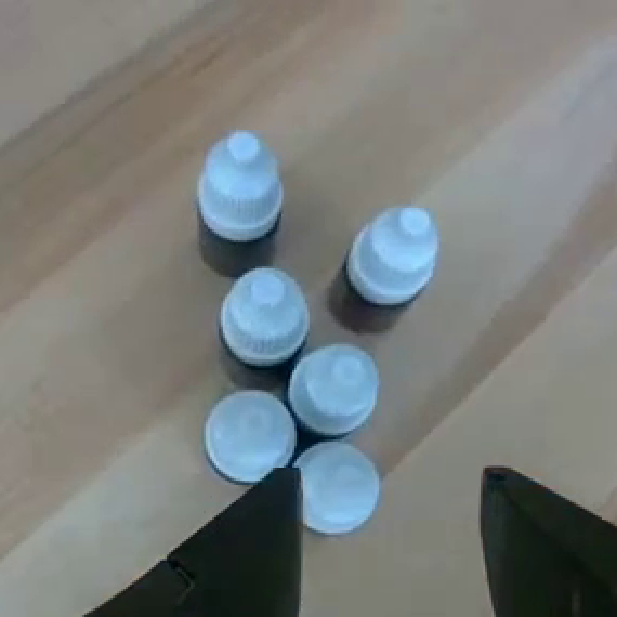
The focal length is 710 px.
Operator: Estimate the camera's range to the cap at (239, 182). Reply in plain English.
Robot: Measured from the camera, the cap at (239, 182) is 13.6 cm away.
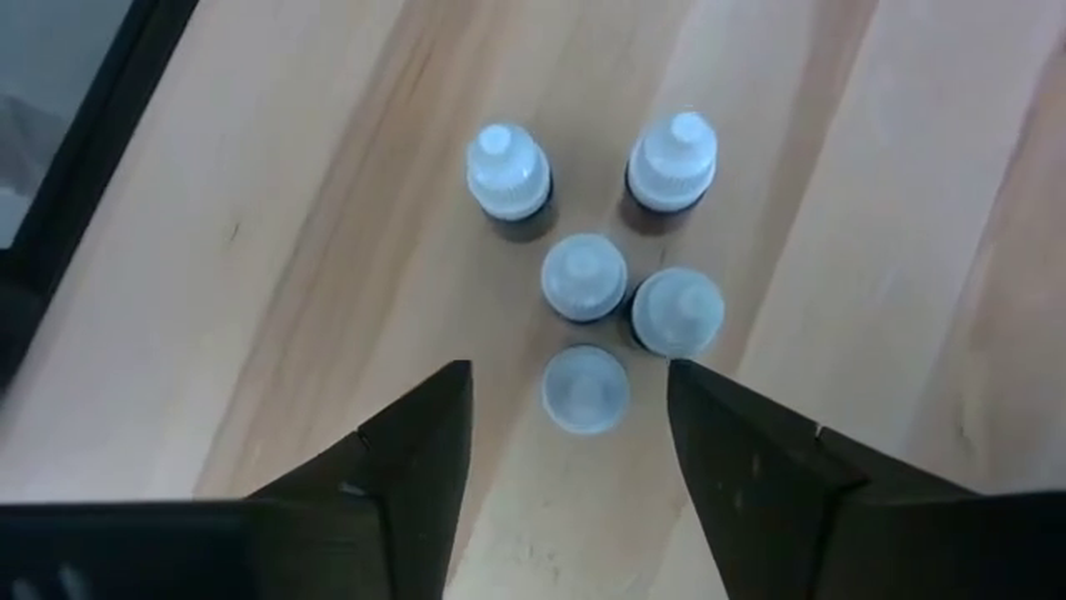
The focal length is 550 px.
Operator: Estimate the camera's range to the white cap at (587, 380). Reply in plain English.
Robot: Measured from the camera, the white cap at (587, 380) is 10.3 cm away.
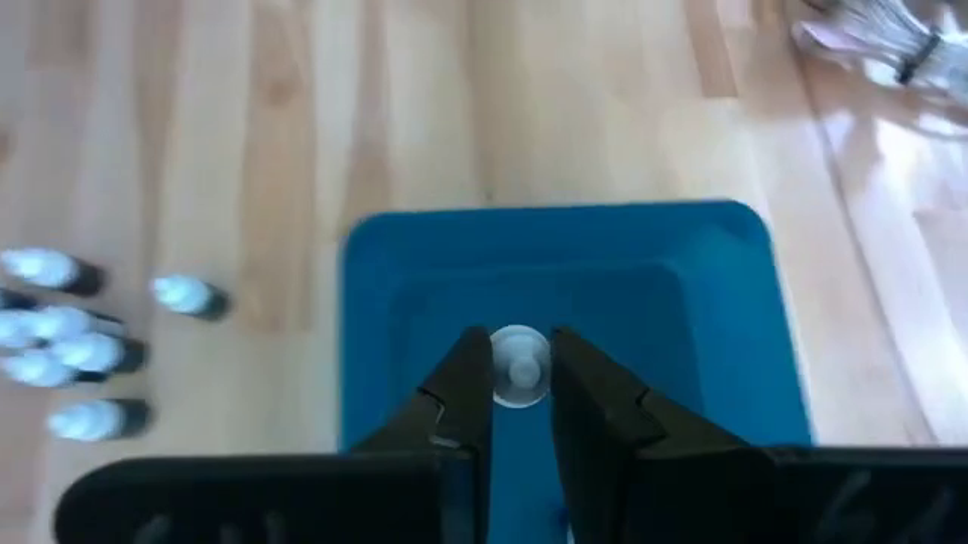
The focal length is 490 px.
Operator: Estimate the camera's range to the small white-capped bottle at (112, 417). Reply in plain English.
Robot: Measured from the camera, the small white-capped bottle at (112, 417) is 22.1 cm away.
